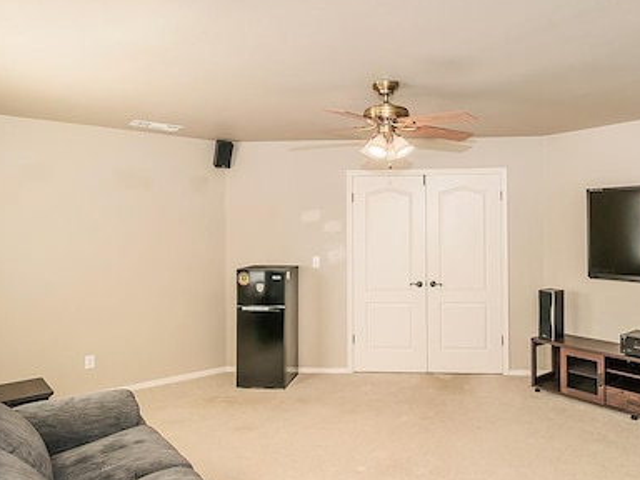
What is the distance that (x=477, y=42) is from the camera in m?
2.70

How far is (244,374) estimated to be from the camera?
540 centimetres

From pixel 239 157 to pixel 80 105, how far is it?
72.1 inches

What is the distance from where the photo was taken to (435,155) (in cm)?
557

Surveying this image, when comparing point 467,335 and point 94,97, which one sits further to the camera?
point 467,335

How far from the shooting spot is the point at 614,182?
185 inches

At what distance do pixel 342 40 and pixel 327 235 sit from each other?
10.6 ft

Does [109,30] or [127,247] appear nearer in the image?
[109,30]

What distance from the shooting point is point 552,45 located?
8.91ft

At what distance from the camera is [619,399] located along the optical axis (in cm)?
418

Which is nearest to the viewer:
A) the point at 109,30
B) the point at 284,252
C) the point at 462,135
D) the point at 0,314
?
the point at 109,30

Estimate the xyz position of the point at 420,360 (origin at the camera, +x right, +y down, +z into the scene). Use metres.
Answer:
(1.06, 1.26, 5.67)

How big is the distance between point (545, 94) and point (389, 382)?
10.1 ft

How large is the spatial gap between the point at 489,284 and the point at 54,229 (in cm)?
403

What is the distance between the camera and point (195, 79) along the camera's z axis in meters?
3.54

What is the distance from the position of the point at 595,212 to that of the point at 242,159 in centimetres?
355

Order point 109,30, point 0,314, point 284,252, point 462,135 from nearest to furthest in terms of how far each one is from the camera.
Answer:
point 109,30 → point 462,135 → point 0,314 → point 284,252

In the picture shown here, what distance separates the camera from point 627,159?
4587 millimetres

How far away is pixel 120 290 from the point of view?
5417 mm

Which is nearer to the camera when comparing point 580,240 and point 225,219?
point 580,240

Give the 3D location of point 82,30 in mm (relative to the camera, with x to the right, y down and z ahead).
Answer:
(-1090, -977, 2735)

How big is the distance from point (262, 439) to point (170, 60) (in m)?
2.61

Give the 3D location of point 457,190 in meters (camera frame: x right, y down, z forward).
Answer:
(1.42, -0.51, 5.55)
